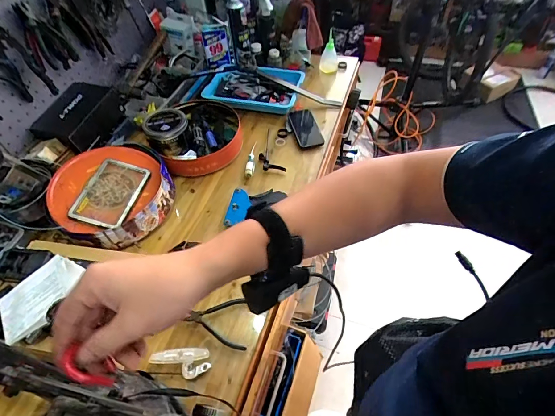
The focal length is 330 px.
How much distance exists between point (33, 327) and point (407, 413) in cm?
62.3

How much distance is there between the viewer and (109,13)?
103.9cm

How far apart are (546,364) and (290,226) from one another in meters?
0.197

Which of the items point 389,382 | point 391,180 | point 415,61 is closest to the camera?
point 391,180

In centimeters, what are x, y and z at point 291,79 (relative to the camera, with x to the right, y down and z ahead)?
(5.3, -46.9, 120.5)

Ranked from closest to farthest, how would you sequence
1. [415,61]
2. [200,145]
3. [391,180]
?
1. [391,180]
2. [200,145]
3. [415,61]

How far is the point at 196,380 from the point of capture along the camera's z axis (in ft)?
2.035

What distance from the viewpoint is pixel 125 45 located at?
3.659ft

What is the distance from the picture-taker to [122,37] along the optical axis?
1.099 m

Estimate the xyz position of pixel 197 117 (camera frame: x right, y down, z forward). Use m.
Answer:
(-0.252, -0.288, 1.048)

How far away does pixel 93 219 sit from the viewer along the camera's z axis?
782mm

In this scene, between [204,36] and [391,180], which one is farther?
[204,36]

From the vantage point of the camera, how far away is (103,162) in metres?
0.856

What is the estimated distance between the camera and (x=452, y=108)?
2.467 m

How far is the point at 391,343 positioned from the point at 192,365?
0.392 meters

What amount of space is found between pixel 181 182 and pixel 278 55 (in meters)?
0.615

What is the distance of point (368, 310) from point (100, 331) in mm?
1020

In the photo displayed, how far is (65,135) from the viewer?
0.939 m

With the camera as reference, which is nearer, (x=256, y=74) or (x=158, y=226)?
(x=158, y=226)

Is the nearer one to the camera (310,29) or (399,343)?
(399,343)

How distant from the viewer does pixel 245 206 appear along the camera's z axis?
2.748 feet

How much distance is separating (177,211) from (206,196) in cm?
8.6

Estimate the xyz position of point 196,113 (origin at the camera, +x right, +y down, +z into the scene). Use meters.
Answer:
(-0.256, -0.301, 1.050)
